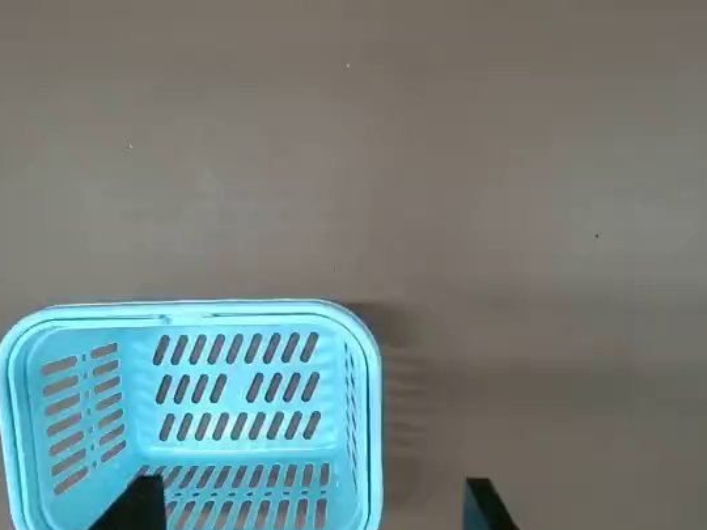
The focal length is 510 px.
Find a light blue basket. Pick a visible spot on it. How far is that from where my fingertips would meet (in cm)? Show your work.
Where the fingertips would meet: at (317, 486), depth ≈ 15.6 cm
Light blue basket: at (246, 402), depth ≈ 60.5 cm
Ahead = object depth − fingertip depth = 60.5 − 15.6 = 44.9 cm
Right of the fingertips ≈ -10.7 cm
Down from the fingertips ≈ 4.6 cm
Distance = √(ahead² + right² + down²) = √(44.9² + (-10.7)² + 4.6²) = 46.4 cm
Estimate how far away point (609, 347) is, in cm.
58.8
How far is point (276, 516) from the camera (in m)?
0.49
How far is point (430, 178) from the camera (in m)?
0.57
